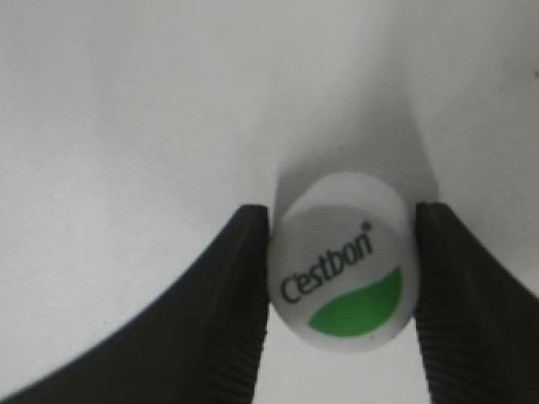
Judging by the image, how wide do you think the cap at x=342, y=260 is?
3 cm
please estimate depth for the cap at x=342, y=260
11 cm
